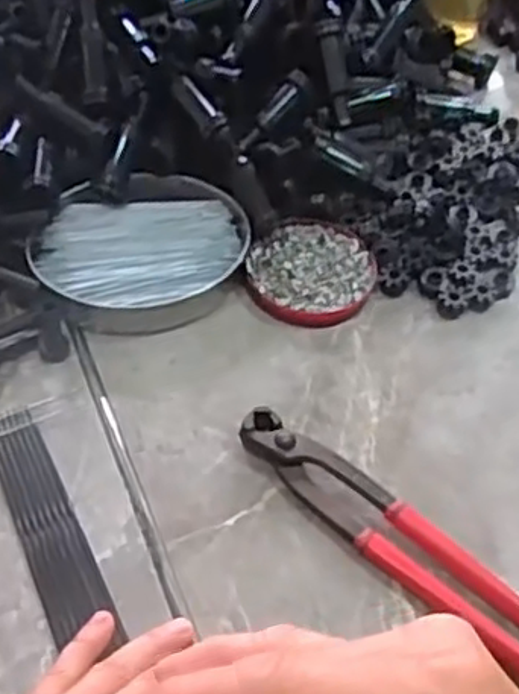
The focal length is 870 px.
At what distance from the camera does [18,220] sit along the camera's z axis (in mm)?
537

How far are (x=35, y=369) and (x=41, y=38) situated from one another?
21.9 cm

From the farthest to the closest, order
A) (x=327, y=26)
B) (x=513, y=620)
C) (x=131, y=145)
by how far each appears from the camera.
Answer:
(x=327, y=26), (x=131, y=145), (x=513, y=620)

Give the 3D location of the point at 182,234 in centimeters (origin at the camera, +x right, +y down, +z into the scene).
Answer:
(-5.0, -6.7, 57.8)

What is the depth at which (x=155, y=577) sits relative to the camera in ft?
1.418

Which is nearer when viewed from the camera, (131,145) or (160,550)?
(160,550)

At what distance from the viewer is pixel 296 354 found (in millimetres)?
540

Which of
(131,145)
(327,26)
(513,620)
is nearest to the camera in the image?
(513,620)

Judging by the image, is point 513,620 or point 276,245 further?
point 276,245

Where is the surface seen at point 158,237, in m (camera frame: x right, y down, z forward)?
(-0.066, -0.066, 0.575)

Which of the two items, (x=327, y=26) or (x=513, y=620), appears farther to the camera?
(x=327, y=26)

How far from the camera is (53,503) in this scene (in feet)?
1.487

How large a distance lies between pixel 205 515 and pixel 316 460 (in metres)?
0.069

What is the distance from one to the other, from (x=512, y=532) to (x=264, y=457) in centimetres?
14.0

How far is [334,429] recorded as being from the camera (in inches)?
20.00

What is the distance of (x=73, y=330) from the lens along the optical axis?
21.08 inches

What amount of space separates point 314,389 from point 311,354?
0.086 feet

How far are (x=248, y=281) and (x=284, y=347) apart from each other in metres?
0.051

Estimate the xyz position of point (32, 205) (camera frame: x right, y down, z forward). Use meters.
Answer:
(-0.139, -0.083, 0.549)

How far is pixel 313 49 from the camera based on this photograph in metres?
0.631

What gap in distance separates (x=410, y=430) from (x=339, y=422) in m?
0.042

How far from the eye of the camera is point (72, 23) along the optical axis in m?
0.581

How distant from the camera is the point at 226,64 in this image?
59.4 centimetres
